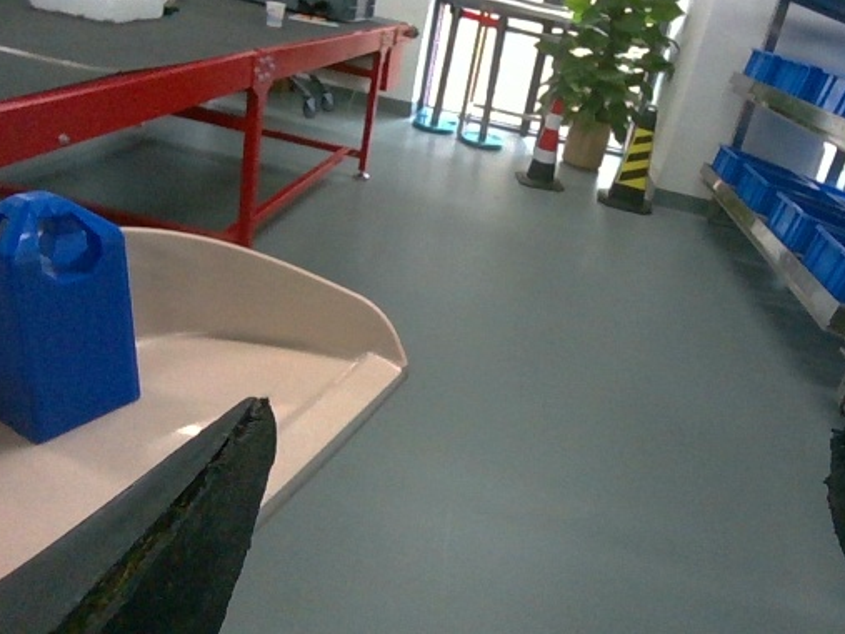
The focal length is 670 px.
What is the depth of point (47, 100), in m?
1.192
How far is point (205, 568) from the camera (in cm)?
8.0
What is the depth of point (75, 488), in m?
0.250
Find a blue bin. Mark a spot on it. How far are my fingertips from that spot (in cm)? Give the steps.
Where the fingertips would meet: at (550, 399), depth ≈ 10.1 cm
Blue bin: at (40, 262), depth ≈ 25.9 cm
Ahead = object depth − fingertip depth = 25.9 − 10.1 = 15.8 cm
Right of the fingertips ≈ -18.4 cm
Down from the fingertips ≈ -1.7 cm
Total distance = √(ahead² + right² + down²) = √(15.8² + (-18.4)² + (-1.7)²) = 24.3 cm
